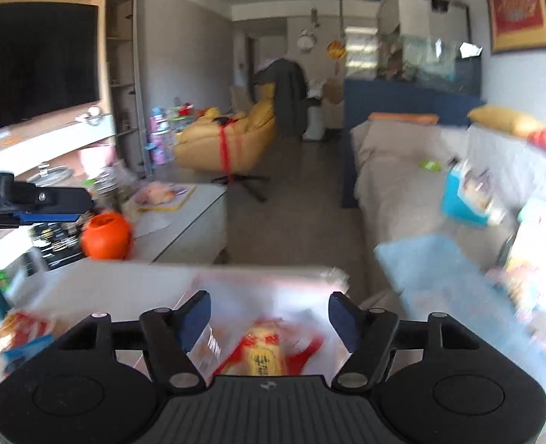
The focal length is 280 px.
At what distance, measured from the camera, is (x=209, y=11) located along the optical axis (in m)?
3.658

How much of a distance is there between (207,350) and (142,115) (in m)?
2.951

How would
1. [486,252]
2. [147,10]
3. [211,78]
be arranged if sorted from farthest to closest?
[211,78]
[147,10]
[486,252]

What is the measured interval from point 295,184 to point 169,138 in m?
1.818

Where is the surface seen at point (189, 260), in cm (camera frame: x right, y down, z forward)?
(-29.3, 13.3, 97.1)

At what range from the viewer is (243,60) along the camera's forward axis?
509.3 centimetres

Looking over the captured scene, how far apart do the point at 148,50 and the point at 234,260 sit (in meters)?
2.774

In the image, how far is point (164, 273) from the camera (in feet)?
1.570

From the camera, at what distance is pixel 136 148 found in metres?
2.664

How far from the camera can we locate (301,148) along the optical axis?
3643mm

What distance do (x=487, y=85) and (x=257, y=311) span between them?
1.980 m

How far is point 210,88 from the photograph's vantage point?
4.252 metres

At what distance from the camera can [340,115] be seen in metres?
2.783

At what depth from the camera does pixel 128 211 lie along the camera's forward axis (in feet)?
2.880

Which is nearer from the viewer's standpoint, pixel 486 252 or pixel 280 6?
pixel 486 252

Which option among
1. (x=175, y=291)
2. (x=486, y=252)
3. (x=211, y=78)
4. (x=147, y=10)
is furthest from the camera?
(x=211, y=78)

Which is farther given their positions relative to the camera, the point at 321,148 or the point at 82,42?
the point at 321,148

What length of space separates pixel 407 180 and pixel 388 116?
2.039 ft

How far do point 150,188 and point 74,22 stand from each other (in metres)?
1.999

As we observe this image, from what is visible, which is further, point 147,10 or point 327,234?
point 147,10

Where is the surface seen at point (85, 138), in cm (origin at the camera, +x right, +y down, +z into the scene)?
(-154.9, -70.8, 191.6)

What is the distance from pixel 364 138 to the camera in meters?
1.570

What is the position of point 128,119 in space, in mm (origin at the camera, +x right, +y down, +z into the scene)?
(-1457, -1051, 2492)
